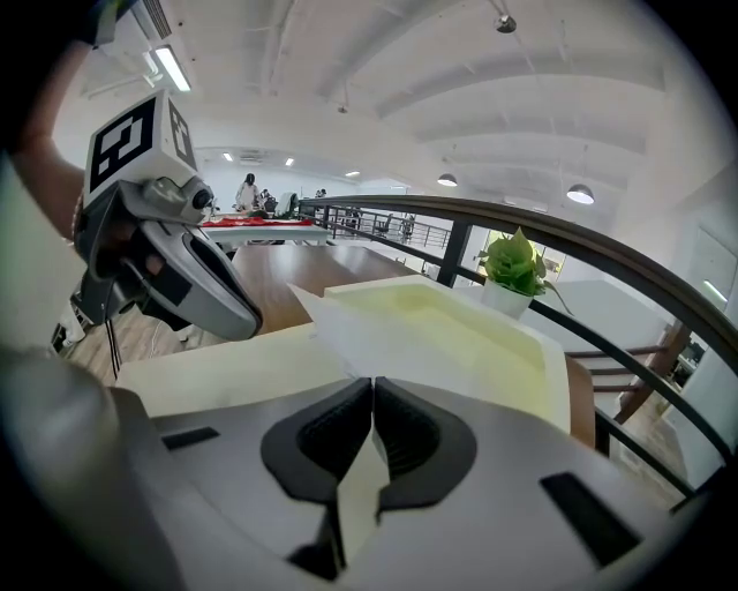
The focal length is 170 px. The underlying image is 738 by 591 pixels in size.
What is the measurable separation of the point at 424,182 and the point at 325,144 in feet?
9.377

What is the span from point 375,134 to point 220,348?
17.115 feet

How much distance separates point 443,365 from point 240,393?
237mm

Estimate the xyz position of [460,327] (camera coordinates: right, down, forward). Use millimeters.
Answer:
(164, 63, 302)

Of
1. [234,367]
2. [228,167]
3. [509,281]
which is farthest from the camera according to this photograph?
[228,167]

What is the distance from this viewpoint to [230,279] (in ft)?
0.398

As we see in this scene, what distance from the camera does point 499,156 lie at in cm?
306.6

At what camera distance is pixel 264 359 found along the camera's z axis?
0.176 meters

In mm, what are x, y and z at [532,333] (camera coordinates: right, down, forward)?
(256, 64, 219)

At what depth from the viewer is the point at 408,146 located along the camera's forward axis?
387.9cm

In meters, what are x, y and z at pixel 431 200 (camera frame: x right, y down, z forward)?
(0.225, -0.353, 0.600)

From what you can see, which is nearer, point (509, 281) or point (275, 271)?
point (509, 281)

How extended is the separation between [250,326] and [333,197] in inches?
58.92

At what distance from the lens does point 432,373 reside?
20.0 centimetres

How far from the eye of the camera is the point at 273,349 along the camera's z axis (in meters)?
0.195

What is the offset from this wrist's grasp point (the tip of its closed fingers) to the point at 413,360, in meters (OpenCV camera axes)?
(0.061, 0.036, 0.112)

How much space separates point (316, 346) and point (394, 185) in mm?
5880

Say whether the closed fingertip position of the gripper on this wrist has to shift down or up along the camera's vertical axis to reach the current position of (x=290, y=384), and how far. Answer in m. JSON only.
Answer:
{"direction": "down", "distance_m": 0.040}

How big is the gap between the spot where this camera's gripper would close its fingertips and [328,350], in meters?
0.122

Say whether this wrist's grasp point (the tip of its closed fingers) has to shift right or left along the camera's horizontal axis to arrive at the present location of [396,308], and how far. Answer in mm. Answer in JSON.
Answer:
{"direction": "right", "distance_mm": 52}

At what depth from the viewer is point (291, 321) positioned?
255 mm

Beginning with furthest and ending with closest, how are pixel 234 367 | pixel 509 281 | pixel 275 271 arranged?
pixel 275 271 > pixel 509 281 > pixel 234 367

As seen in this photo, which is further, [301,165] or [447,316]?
[301,165]

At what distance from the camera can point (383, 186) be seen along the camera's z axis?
5000 mm

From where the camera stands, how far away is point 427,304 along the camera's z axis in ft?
1.173

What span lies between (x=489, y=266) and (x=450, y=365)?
0.785ft

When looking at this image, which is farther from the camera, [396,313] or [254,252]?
[254,252]
